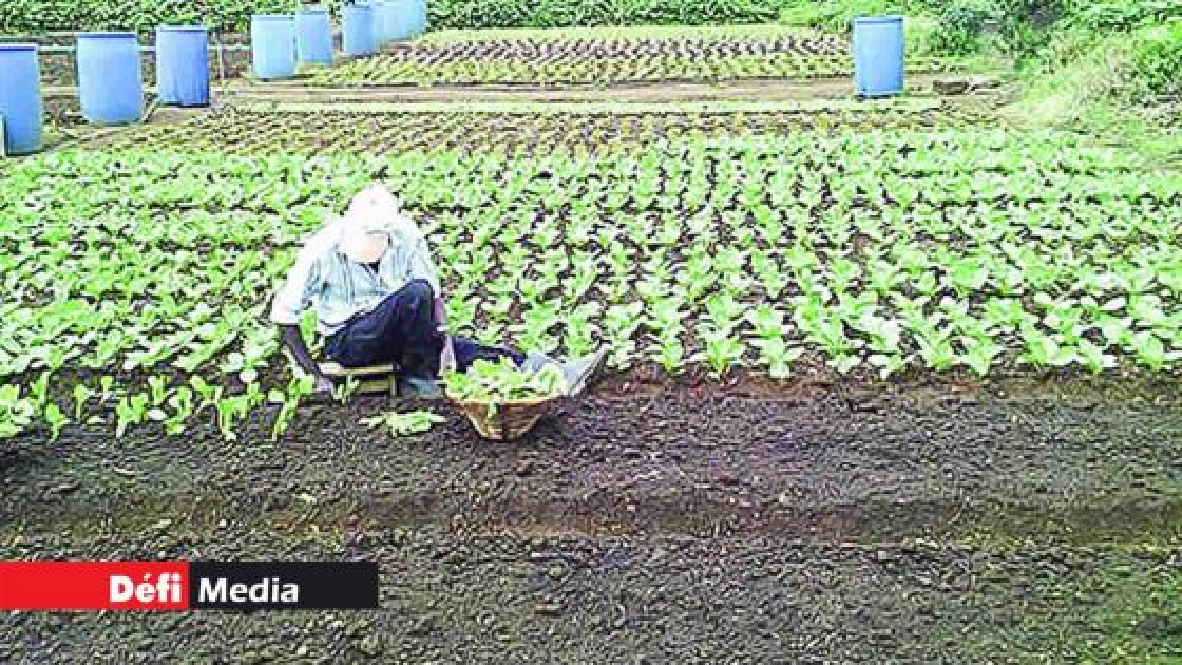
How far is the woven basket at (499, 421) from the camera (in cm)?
558.2
